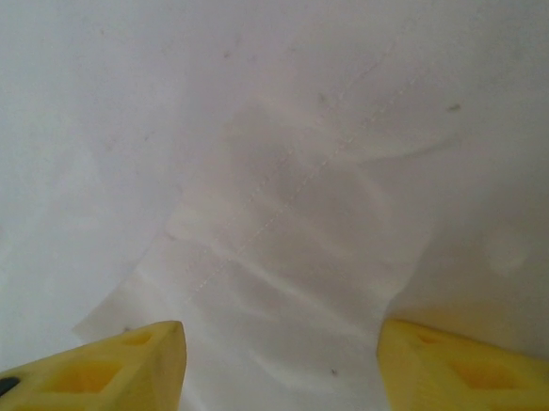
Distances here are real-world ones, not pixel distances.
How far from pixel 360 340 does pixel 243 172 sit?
57 mm

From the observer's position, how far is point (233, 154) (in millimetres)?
103

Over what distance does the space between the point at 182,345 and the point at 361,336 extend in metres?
0.047

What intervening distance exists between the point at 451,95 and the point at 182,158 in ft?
0.248

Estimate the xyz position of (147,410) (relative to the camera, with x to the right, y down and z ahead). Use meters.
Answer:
(-0.024, 0.039, 0.071)

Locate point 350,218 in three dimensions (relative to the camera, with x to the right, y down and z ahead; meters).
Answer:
(0.019, 0.003, 0.091)

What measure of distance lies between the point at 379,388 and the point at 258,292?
4.4cm

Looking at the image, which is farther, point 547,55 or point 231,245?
point 231,245

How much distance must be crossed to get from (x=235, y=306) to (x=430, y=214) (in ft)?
0.227

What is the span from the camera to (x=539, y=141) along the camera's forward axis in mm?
64

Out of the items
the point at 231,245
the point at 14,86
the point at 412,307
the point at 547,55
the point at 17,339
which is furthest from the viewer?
the point at 17,339

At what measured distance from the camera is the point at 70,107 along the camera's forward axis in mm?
131

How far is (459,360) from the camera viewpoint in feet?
0.230

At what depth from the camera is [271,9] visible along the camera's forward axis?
0.270 feet

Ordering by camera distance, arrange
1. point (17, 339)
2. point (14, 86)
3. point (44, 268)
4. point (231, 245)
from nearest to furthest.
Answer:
point (231, 245) → point (14, 86) → point (44, 268) → point (17, 339)

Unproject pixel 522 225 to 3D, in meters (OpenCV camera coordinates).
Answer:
(0.048, 0.004, 0.070)

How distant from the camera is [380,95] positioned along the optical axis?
76 mm

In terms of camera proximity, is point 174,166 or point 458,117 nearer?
point 458,117

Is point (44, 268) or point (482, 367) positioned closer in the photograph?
point (482, 367)

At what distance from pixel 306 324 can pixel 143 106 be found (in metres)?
0.082

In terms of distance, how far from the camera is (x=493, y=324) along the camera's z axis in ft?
0.265

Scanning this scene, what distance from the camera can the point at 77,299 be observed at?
17.5 centimetres

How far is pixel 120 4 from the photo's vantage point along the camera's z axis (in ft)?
0.344
